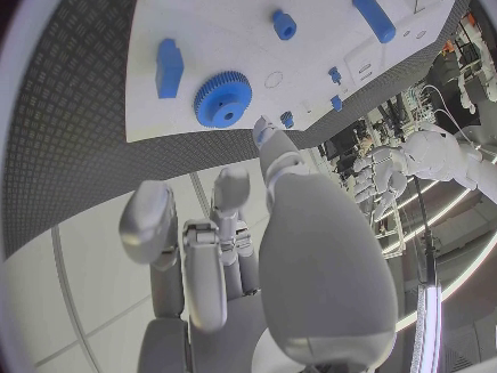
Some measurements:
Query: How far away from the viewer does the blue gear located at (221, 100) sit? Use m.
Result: Approximately 0.126 metres
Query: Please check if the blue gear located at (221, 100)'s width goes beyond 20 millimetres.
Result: Yes
